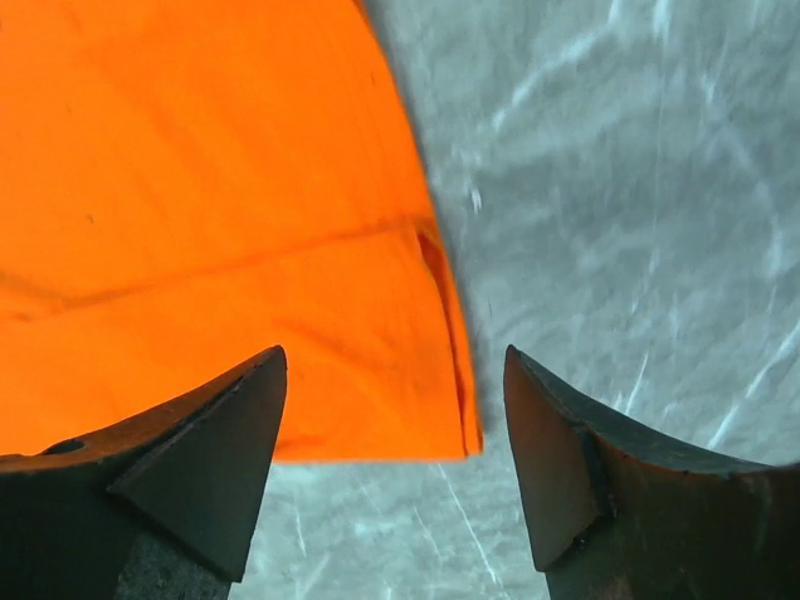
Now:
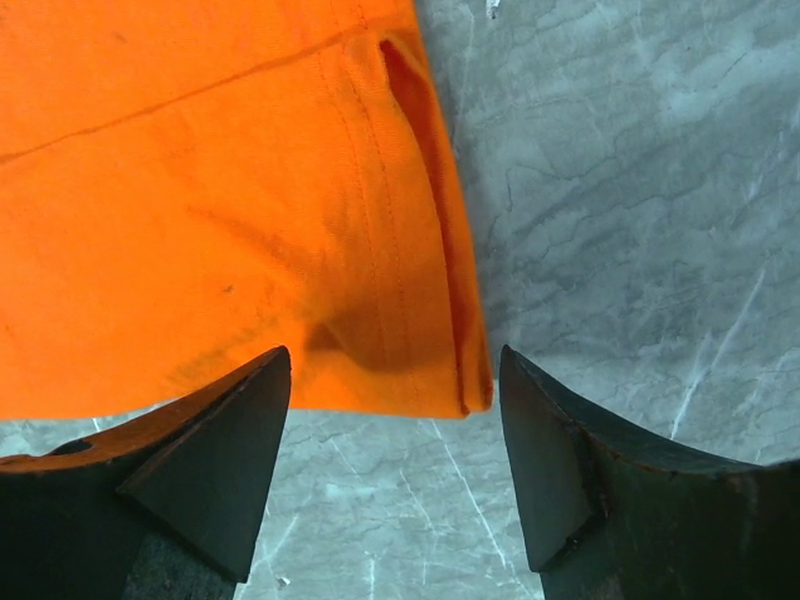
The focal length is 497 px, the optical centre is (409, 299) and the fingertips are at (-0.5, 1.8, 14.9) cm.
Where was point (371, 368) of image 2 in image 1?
[397, 425]
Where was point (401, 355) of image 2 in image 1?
[421, 415]
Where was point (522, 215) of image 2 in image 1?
[498, 323]
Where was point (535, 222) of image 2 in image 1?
[506, 327]
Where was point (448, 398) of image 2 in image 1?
[454, 443]
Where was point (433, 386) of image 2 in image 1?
[442, 436]
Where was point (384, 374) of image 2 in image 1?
[406, 429]
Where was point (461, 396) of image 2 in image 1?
[463, 442]
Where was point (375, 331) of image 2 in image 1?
[403, 400]
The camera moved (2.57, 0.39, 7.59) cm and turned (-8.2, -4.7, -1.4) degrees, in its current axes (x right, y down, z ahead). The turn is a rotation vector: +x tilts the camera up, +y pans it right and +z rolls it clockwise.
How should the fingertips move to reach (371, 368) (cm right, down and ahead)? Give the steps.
Match in image 1: (397, 425)
Lens distortion: small
Corrected for the turn = (397, 425) rotated by (8.2, 4.7, 1.4) degrees = (436, 352)
Disparity in x = 436 − 371 = 65 px
Pixels from centre = 436 − 409 = 27 px
Depth = (focal length × move right − pixels from centre × move ahead) ÷ disparity = (497 × 2.57 − 27 × 7.59) ÷ 65 = (1277.29 − 204.93) ÷ 65 = 1072.36 ÷ 65 = 16.5 cm
Right of the camera = (x − centre x) × depth ÷ focal length = (371 − 409) × 16.5 ÷ 497 = -1.3 cm
Down from the camera = (y − centre y) × depth ÷ focal length = (368 − 299) × 16.5 ÷ 497 = 2.3 cm
Offset = (right, down, depth) − fingertips = (-1.3, 2.3, 16.5) − (-0.5, 1.8, 14.9) = (-0.8, 0.5, 1.6) cm
Would closing now pinch that exact spot? maybe
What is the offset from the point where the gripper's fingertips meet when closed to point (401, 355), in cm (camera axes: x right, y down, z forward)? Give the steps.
Match in image 1: (421, 415)
Lens distortion: small
Corrected for the turn = (421, 415) rotated by (8.2, 4.7, 1.4) degrees = (459, 343)
Disparity in x = 459 − 401 = 58 px
Pixels from centre = 459 − 409 = 50 px
Depth = (focal length × move right − pixels from centre × move ahead) ÷ disparity = (497 × 2.57 − 50 × 7.59) ÷ 58 = (1277.29 − 379.5) ÷ 58 = 897.79 ÷ 58 = 15.5 cm
Right of the camera = (x − centre x) × depth ÷ focal length = (401 − 409) × 15.5 ÷ 497 = -0.2 cm
Down from the camera = (y − centre y) × depth ÷ focal length = (355 − 299) × 15.5 ÷ 497 = 1.7 cm
Offset = (right, down, depth) − fingertips = (-0.2, 1.7, 15.5) − (-0.5, 1.8, 14.9) = (0.3, -0.1, 0.6) cm
Would closing now pinch that exact spot? yes
